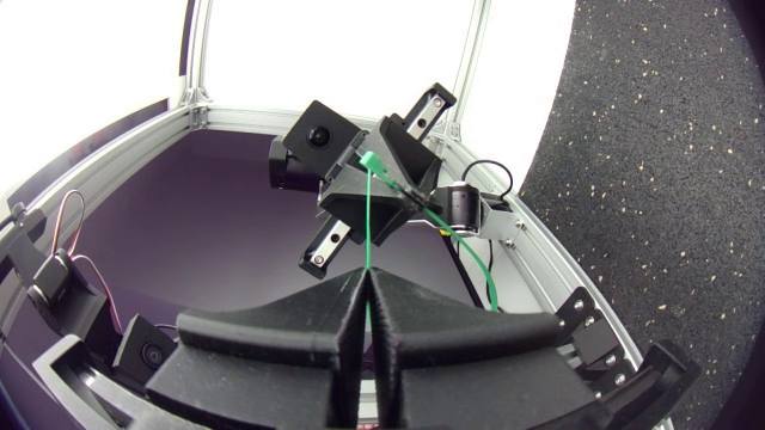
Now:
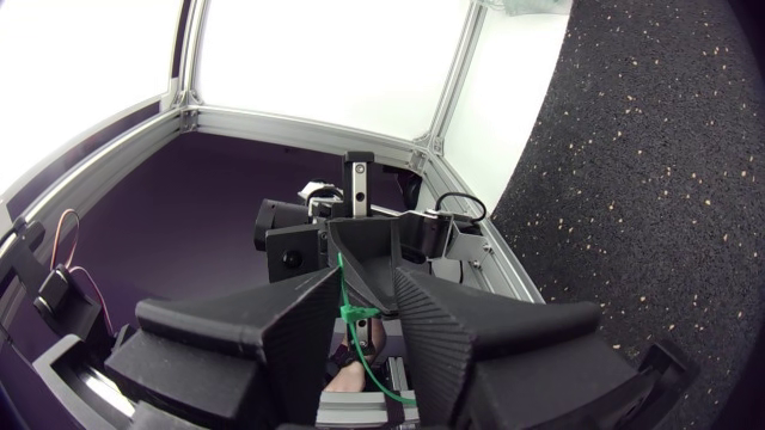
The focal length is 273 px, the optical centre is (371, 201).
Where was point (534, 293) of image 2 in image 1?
[573, 264]
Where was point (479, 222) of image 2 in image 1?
[508, 197]
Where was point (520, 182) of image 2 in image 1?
[546, 155]
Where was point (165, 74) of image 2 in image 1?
[172, 72]
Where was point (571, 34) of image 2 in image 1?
[581, 7]
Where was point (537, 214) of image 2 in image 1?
[567, 184]
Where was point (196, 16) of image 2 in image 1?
[201, 14]
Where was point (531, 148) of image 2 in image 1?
[554, 121]
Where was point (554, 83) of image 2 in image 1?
[569, 55]
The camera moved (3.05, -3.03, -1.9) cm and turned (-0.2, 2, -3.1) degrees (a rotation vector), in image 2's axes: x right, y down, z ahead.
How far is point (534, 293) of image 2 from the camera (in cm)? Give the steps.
In image 1: (573, 264)
Lens distortion: too large to triangulate
Depth ≈ 32.4 cm
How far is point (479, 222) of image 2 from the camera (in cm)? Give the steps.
In image 1: (508, 197)
Lens distortion: too large to triangulate
Depth ≈ 47.0 cm
